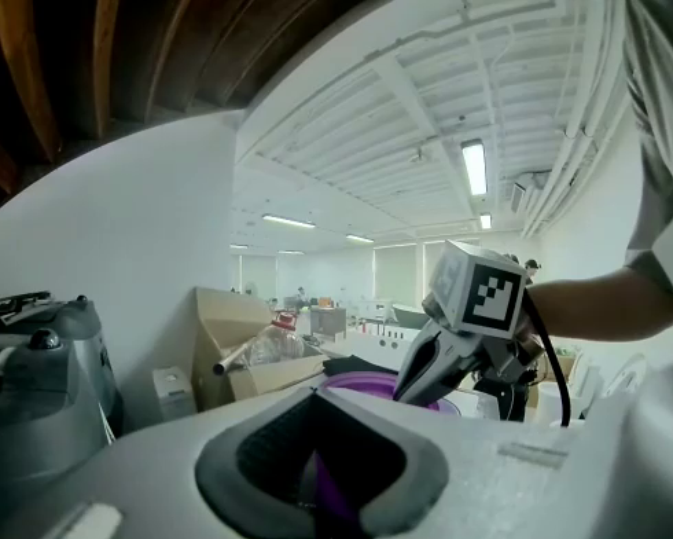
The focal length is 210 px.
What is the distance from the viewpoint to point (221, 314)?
112.9cm

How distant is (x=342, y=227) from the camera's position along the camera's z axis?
15.539 feet

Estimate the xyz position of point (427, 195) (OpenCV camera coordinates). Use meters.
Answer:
(1.512, -1.213, 3.268)

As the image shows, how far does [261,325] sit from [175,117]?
4.862 ft

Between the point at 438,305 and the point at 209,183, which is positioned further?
the point at 209,183

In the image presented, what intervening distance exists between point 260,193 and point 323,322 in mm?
2976

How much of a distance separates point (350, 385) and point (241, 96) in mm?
1860

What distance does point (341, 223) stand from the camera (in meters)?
4.604

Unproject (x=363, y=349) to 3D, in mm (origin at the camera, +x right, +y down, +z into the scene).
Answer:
(444, 1269, 3152)

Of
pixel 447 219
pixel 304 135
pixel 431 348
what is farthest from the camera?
pixel 447 219

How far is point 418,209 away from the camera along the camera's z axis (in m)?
3.903

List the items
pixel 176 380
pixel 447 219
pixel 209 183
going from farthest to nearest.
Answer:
pixel 447 219 → pixel 209 183 → pixel 176 380

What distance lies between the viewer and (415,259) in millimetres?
4892

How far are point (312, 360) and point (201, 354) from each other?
1.886 feet

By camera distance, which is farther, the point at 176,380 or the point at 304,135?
the point at 304,135

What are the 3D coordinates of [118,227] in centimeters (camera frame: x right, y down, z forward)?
(-113.8, -25.2, 74.8)

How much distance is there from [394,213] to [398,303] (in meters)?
2.139

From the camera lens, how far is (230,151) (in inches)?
52.27

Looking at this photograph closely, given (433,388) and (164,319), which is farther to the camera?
(164,319)

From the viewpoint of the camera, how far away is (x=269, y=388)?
0.640m

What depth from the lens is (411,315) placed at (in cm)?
508.5

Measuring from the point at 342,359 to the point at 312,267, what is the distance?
4.963 m

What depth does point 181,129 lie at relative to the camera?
3.230 ft
